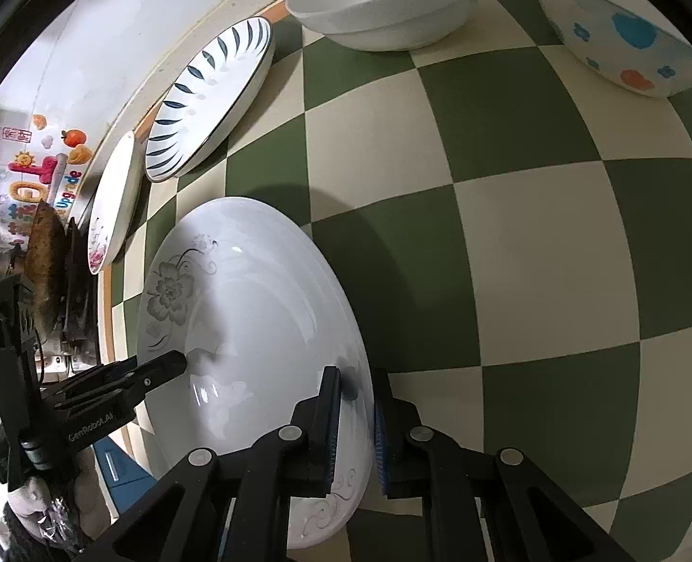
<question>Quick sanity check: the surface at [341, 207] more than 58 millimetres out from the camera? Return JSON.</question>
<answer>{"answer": true}</answer>
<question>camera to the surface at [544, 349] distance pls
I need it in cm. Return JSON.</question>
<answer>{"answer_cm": 9}</answer>
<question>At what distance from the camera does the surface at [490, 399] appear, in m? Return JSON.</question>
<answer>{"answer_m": 0.10}</answer>
